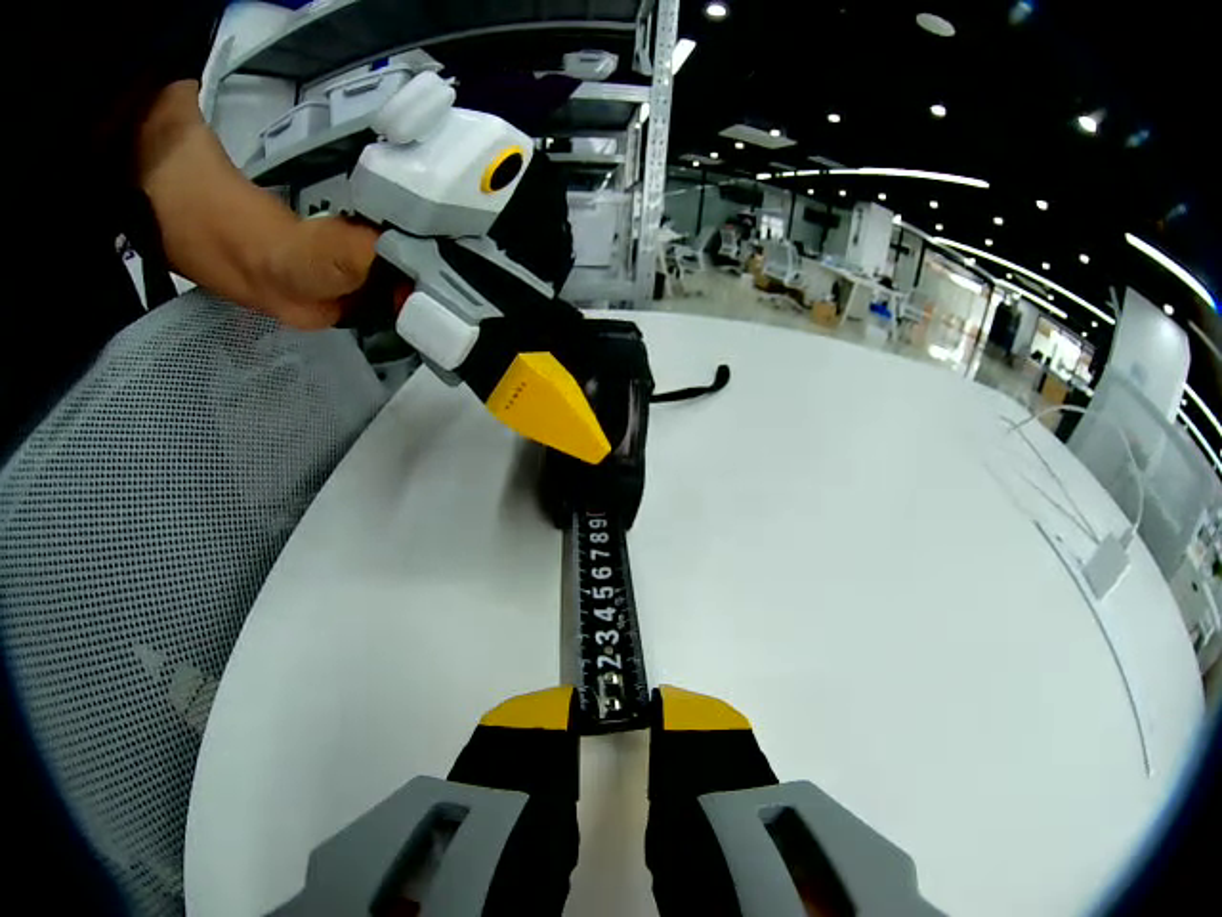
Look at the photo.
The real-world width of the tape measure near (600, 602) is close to 1.0 inches.
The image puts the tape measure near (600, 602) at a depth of 5.6 inches.
